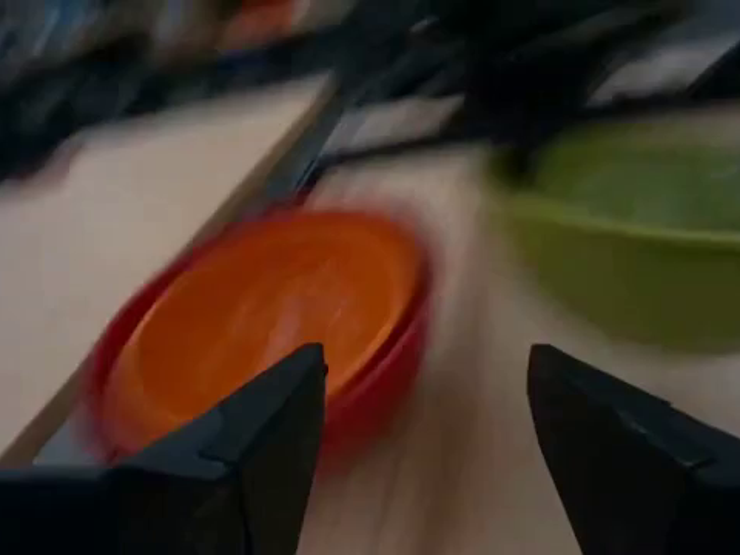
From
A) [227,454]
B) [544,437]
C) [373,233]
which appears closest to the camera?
[227,454]

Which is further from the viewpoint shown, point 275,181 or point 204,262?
point 275,181

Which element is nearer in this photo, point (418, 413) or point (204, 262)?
point (418, 413)

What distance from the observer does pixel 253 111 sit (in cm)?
104.0

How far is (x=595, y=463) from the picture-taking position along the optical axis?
0.078 meters

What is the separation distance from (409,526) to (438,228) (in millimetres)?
327

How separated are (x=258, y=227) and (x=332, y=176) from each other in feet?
1.048

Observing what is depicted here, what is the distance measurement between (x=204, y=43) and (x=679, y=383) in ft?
11.466

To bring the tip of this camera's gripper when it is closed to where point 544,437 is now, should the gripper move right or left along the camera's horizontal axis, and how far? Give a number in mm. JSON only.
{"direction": "right", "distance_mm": 19}

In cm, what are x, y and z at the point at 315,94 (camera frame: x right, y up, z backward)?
(-10.6, 35.5, -97.9)

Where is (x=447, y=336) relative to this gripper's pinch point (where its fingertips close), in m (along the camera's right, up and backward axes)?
(0.051, -0.030, -0.312)

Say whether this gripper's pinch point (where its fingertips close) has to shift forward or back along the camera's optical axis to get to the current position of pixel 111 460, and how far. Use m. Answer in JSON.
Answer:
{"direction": "forward", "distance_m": 0.180}

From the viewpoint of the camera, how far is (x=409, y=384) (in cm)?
29.8

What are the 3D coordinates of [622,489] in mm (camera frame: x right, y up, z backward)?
(37, -31, -71)

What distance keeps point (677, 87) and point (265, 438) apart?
2.254ft

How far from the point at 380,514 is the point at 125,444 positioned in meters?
0.161

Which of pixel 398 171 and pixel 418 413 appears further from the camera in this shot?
pixel 398 171

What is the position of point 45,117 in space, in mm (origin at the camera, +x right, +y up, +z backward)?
(-2149, 1058, -3393)

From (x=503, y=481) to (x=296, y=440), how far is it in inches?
10.61

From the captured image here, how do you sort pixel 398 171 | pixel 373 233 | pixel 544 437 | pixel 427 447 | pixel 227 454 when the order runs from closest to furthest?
pixel 227 454 → pixel 544 437 → pixel 427 447 → pixel 373 233 → pixel 398 171

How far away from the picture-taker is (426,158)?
0.696 metres

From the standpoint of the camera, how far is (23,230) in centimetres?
90.6

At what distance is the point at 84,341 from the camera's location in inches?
21.09

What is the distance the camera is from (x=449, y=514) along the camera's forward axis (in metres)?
0.305

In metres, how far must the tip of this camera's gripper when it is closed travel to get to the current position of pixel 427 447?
0.258

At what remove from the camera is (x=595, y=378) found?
0.280ft

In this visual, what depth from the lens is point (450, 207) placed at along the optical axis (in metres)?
0.579
